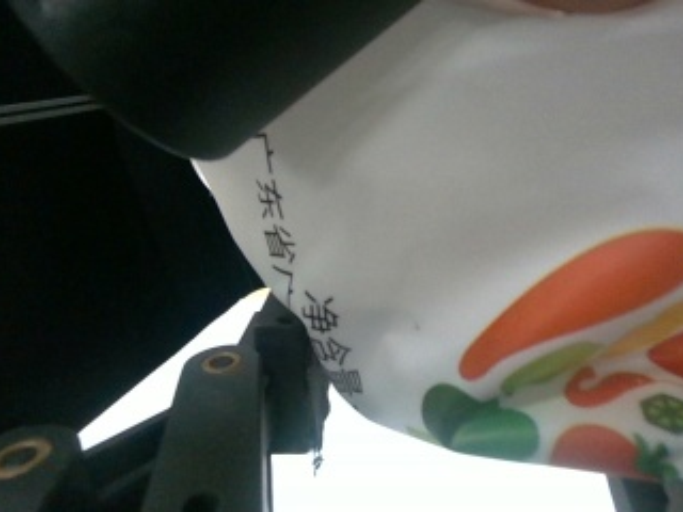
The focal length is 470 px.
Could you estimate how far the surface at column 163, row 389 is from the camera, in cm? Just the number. 43.7
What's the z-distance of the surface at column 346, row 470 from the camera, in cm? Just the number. 26.5
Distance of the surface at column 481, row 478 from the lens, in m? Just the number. 0.229
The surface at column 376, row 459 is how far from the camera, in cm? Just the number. 26.5
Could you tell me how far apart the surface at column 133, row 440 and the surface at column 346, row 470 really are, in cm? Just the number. 22.1
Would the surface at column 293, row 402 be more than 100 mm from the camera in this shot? No.
